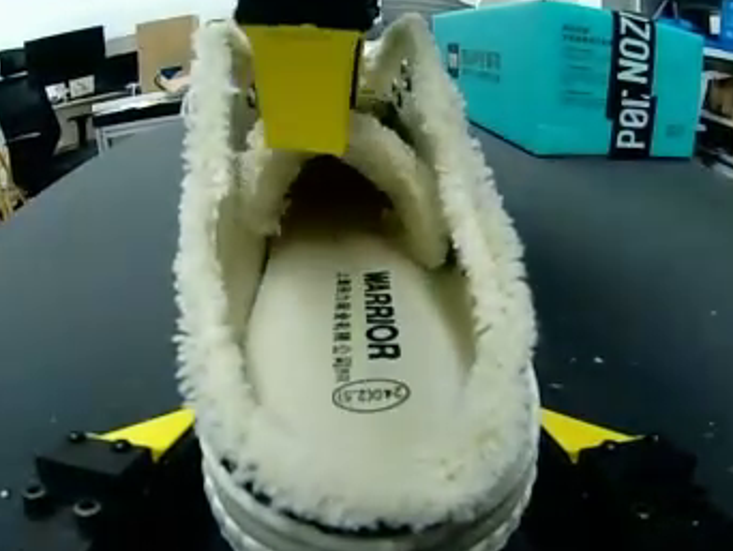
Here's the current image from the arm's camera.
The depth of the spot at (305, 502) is 0.060 m.
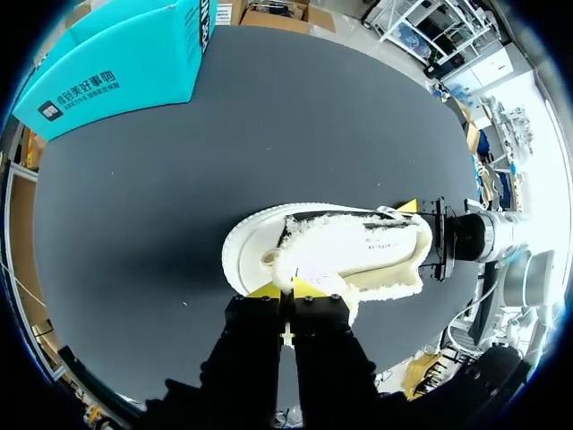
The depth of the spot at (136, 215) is 0.162 m.
